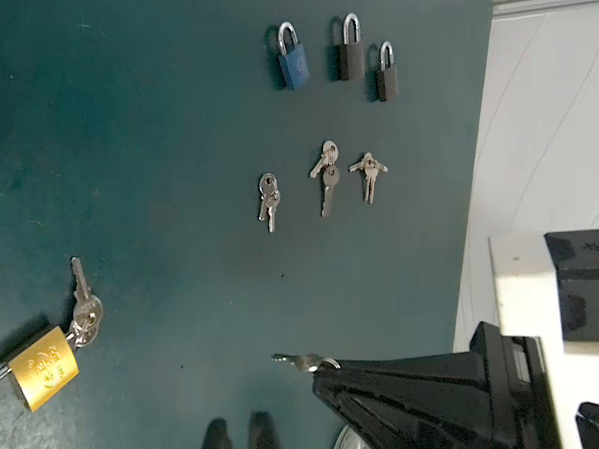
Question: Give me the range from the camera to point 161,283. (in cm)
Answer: 25.8 cm.

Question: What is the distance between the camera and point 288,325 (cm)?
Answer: 37.5 cm.

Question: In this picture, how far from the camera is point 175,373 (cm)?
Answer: 27.5 cm.

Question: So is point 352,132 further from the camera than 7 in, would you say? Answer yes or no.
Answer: Yes.

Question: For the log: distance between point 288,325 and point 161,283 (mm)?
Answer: 140 mm.

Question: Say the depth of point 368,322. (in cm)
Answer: 49.8 cm.

